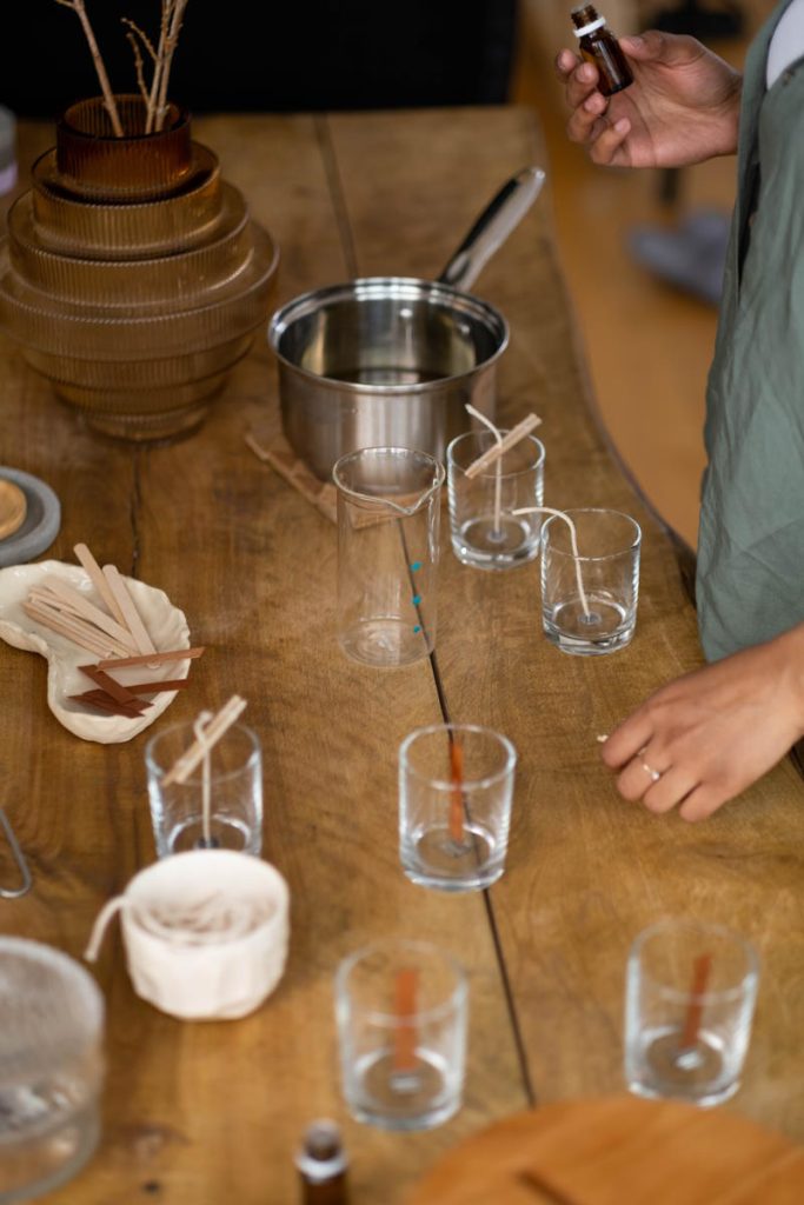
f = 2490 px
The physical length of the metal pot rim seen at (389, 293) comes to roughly 18 centimetres.
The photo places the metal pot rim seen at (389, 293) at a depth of 186 centimetres.
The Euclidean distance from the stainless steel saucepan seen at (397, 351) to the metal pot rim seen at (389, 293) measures 4 centimetres.
